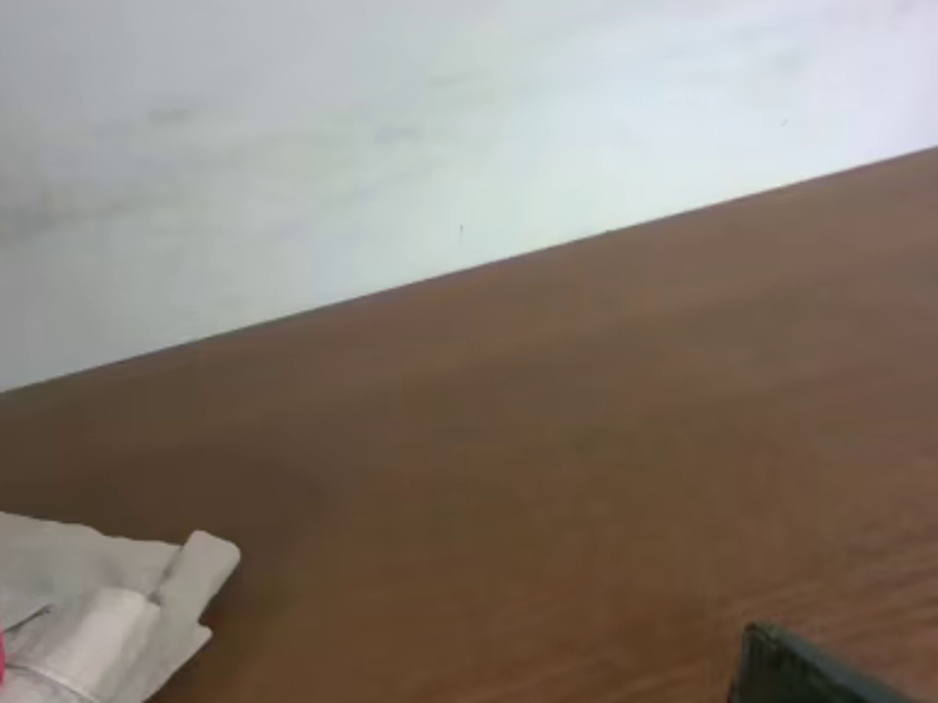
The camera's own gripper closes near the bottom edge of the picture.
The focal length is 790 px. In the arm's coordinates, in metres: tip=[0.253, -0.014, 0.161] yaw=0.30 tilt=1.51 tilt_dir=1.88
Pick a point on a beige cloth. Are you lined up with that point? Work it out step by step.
Beige cloth: at (98, 597)
Going straight down, the gripper lands: below the image
Error right in the image ≈ -0.116 m
Error up in the image ≈ 0.140 m
Image right, in the arm's axes = (cos(yaw), sin(yaw)) = (cos(0.30), sin(0.30)) = (0.955, 0.296)
Image up, in the arm's axes = (-sin(yaw), cos(yaw)) = (-0.296, 0.955)
Move = error right × image right + error up × image up = -0.116 × (0.955, 0.296) + 0.140 × (-0.296, 0.955) = (-0.152, 0.099) m
Goal = tip + move = (0.253, -0.014) + (-0.152, 0.099) = (0.101, 0.085) m
Distance to move = √((-0.152)² + 0.099²) = 0.181 m
Lined up (within 0.02 m)? 0.181 ≥ 0.02, so no
